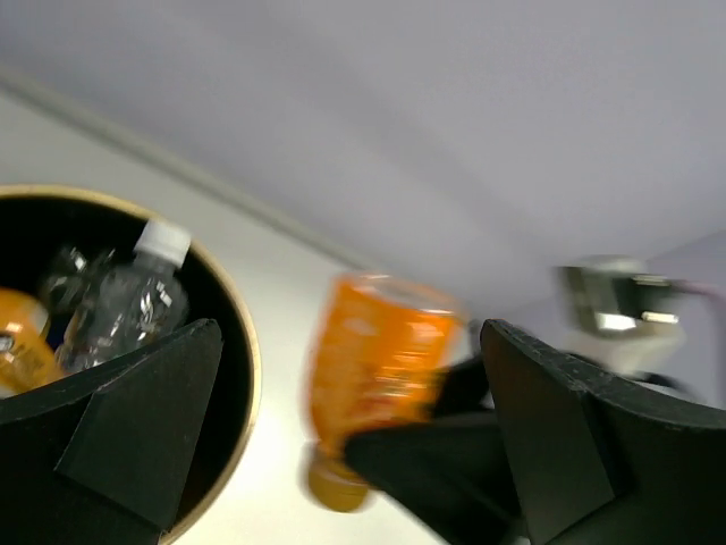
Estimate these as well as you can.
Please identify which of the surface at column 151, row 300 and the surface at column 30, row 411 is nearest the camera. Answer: The surface at column 30, row 411.
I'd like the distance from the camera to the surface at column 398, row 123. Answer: 60.4 centimeters.
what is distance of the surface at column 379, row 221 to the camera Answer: 78.2 centimeters.
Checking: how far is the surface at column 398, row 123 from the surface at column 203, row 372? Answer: 53.4 centimeters.
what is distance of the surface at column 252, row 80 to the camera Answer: 54.9 centimeters.
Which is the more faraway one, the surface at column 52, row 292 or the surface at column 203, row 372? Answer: The surface at column 52, row 292.
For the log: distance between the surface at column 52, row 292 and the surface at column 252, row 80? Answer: 36.6 centimeters.
